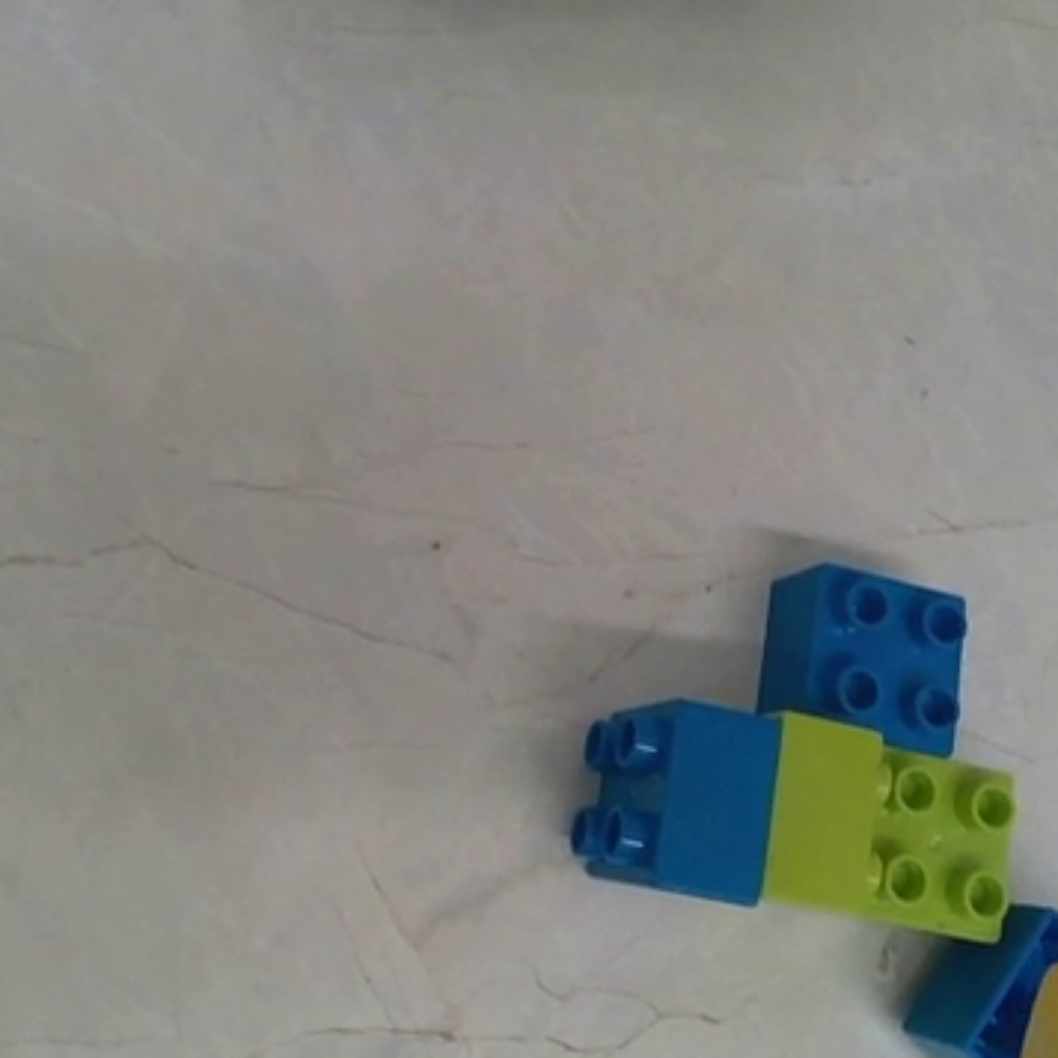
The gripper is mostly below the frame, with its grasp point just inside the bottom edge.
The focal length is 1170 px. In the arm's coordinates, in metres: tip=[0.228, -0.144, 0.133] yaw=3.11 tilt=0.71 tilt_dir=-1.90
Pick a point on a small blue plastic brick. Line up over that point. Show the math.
Small blue plastic brick: pixel (860, 646)
Where the gripper would land: (270, 935)
Offset right in the image ≈ 0.105 m
Offset up in the image ≈ 0.051 m
Image right, in the arm's axes = (cos(yaw), sin(yaw)) = (cos(3.11), sin(3.11)) = (-1.000, 0.032)
Image up, in the arm's axes = (-sin(yaw), cos(yaw)) = (-0.032, -1.000)
Move = offset right × image right + offset up × image up = 0.105 × (-1.000, 0.032) + 0.051 × (-0.032, -1.000) = (-0.107, -0.048) m
New position = tip + move = (0.228, -0.144) + (-0.107, -0.048) = (0.121, -0.192) m
Distance to move = √((-0.107)² + (-0.048)²) = 0.117 m
Lined up before the move (within 0.02 m)? 0.117 ≥ 0.02, so no
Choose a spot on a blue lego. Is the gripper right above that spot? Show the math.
Blue lego: pixel (676, 821)
Where the gripper would land: (270, 935)
Offset right in the image ≈ 0.061 m
Offset up in the image ≈ 0.019 m
Image right, in the arm's axes = (cos(yaw), sin(yaw)) = (cos(3.11), sin(3.11)) = (-1.000, 0.032)
Image up, in the arm's axes = (-sin(yaw), cos(yaw)) = (-0.032, -1.000)
Move = offset right × image right + offset up × image up = 0.061 × (-1.000, 0.032) + 0.019 × (-0.032, -1.000) = (-0.062, -0.017) m
New position = tip + move = (0.228, -0.144) + (-0.062, -0.017) = (0.166, -0.161) m
Distance to move = √((-0.062)² + (-0.017)²) = 0.064 m
Lined up (within 0.02 m)? 0.064 ≥ 0.02, so no
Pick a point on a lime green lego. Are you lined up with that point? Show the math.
Lime green lego: pixel (887, 836)
Where the gripper would land: (270, 935)
Offset right in the image ≈ 0.107 m
Offset up in the image ≈ 0.016 m
Image right, in the arm's axes = (cos(yaw), sin(yaw)) = (cos(3.11), sin(3.11)) = (-1.000, 0.032)
Image up, in the arm's axes = (-sin(yaw), cos(yaw)) = (-0.032, -1.000)
Move = offset right × image right + offset up × image up = 0.107 × (-1.000, 0.032) + 0.016 × (-0.032, -1.000) = (-0.108, -0.013) m
New position = tip + move = (0.228, -0.144) + (-0.108, -0.013) = (0.120, -0.157) m
Distance to move = √((-0.108)² + (-0.013)²) = 0.109 m
Lined up (within 0.02 m)? 0.109 ≥ 0.02, so no
